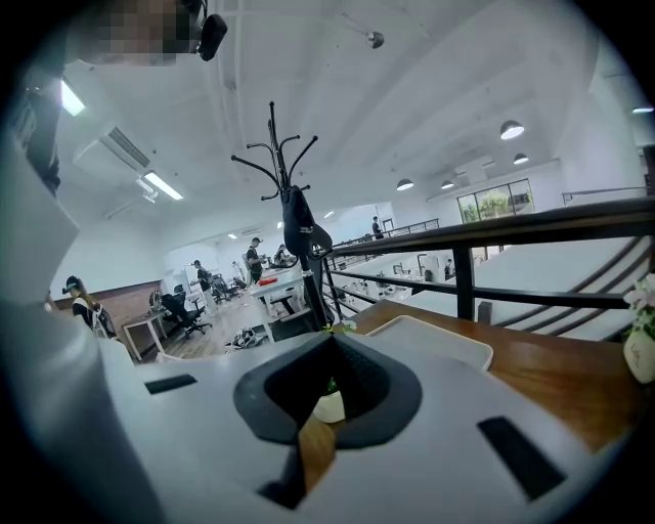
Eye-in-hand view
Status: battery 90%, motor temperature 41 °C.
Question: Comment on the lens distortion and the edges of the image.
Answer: Strong fisheye distortion with dark corners.

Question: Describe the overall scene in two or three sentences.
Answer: A wide-angle view shows a bright, open indoor workspace with white walls, a high ceiling and several people in the background. A dark coat rack stands near a black railing, and a wooden surface holding a tray and a vase or pot of flowers runs along the right side. Parts of the gripper fill the foreground.

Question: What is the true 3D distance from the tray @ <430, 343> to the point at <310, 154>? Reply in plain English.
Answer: The segment joining the tray @ <430, 343> and the point at <310, 154> has a length of 4.28 metres.

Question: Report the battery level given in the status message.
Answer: The battery level is 90%.

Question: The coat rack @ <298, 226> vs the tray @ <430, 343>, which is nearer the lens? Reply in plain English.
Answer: Out of the coat rack @ <298, 226> and the tray @ <430, 343>, closest to the camera is the tray.

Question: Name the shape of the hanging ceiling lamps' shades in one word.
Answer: Dome

